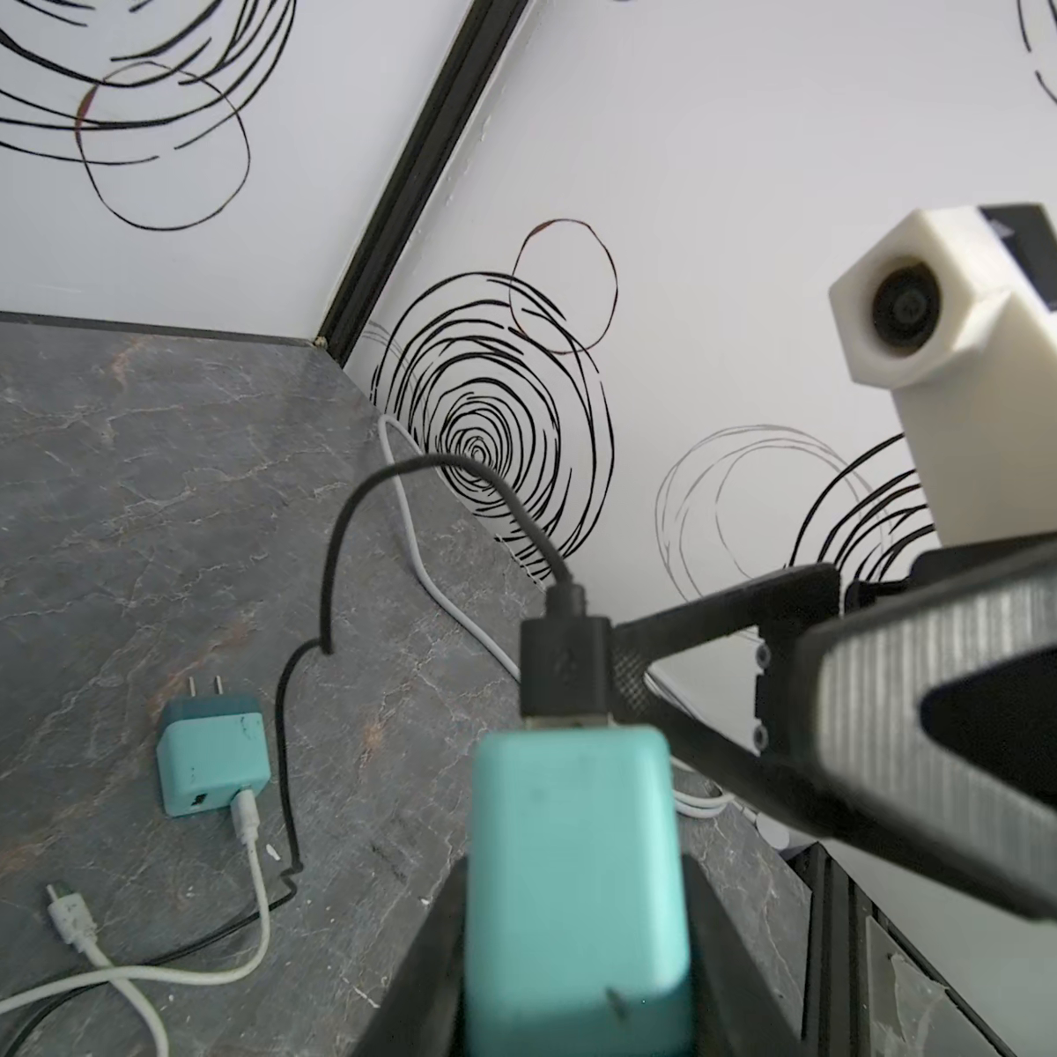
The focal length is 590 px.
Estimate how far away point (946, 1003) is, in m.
0.53
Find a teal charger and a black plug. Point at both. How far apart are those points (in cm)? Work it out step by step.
Teal charger: pixel (575, 824), depth ≈ 7.5 cm
Black plug: pixel (561, 667), depth ≈ 8.9 cm
Difference across the image ≈ 1.6 cm
Depth difference = 8.9 − 7.5 = 1.4 cm
Straight-line distance = √(difference across the image² + depth difference²) = √(1.6² + 1.4²) = 2.1 cm
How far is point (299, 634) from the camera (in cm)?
38.1
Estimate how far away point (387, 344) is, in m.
0.69
